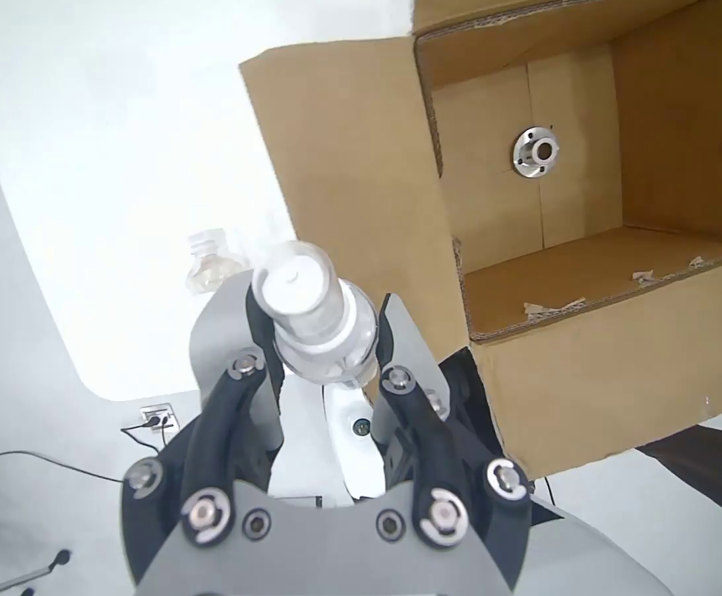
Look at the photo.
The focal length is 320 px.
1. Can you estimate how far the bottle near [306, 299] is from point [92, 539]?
The vector from point [92, 539] to the bottle near [306, 299] has a length of 192.9 cm.
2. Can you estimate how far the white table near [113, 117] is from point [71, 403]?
The vector from point [71, 403] to the white table near [113, 117] has a length of 120.6 cm.
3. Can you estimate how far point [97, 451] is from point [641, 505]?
The vector from point [641, 505] to point [97, 451] has a length of 246.9 cm.
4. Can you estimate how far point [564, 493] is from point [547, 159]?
The vector from point [547, 159] to point [564, 493] has a length of 163.0 cm.
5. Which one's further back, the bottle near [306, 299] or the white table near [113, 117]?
In this photo, of the bottle near [306, 299] and the white table near [113, 117], the more distant one is the white table.
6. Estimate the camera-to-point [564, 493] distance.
Point [564, 493] appears at a camera distance of 143.1 cm.
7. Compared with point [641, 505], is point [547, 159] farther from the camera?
No.
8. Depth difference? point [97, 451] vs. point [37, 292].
From the viewpoint, point [97, 451] is farther than point [37, 292] by approximately 15.9 cm.
